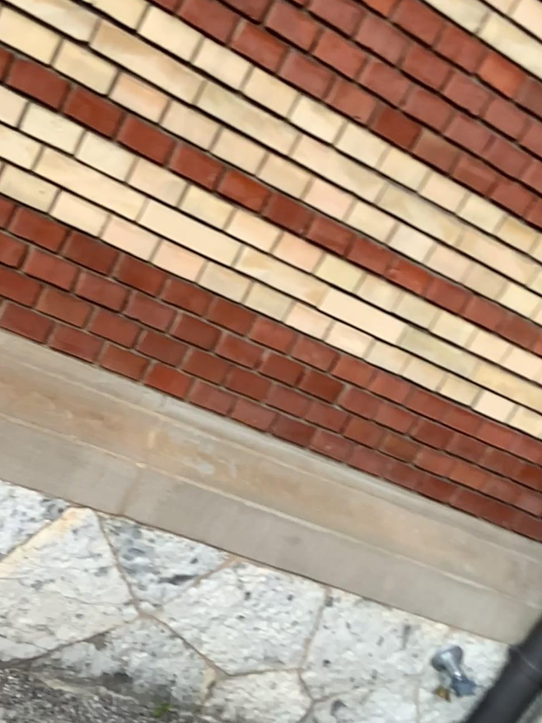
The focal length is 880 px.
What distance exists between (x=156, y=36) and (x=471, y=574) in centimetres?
172

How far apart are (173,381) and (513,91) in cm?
107

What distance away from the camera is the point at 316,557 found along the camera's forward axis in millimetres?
2404

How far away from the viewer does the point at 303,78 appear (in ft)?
6.39

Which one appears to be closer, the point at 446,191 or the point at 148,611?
the point at 446,191

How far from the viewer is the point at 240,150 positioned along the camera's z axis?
1974 millimetres

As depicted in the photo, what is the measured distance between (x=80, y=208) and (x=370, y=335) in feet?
2.63

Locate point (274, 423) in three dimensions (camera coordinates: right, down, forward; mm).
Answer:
(8, 160, 2308)

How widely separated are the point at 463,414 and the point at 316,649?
2.60 ft

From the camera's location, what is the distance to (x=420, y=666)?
2675 mm

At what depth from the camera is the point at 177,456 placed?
7.22 feet

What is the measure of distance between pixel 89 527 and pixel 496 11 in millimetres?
1540

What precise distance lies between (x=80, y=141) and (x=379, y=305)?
84 cm

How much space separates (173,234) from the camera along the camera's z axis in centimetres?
202

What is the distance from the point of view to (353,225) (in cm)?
213

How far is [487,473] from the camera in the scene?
2.58 meters

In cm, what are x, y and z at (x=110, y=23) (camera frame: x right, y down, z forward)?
(-33, -69, 179)

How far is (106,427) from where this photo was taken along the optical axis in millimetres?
2116

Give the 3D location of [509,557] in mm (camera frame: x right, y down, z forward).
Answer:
(706, 581, 2658)

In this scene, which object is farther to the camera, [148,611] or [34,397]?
[148,611]
